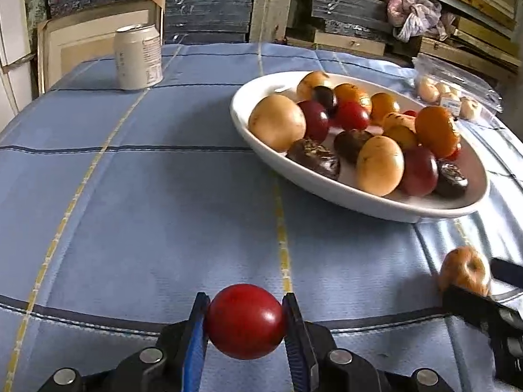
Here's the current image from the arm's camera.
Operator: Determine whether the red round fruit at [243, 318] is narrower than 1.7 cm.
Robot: nope
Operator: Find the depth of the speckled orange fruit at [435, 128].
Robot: 19.1 cm
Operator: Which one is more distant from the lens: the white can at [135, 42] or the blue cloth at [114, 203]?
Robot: the white can
